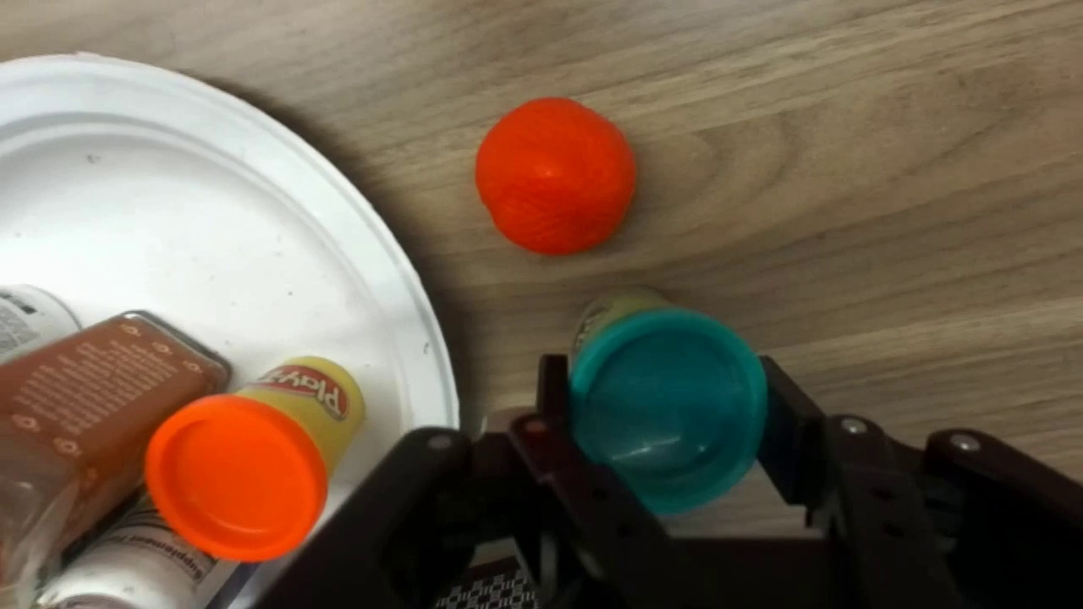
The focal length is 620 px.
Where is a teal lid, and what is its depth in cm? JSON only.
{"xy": [667, 373], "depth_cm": 15.2}
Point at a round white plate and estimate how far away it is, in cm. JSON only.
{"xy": [182, 216], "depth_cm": 21.0}
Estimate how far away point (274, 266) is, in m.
0.21
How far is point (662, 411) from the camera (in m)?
0.15
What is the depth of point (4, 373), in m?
0.17
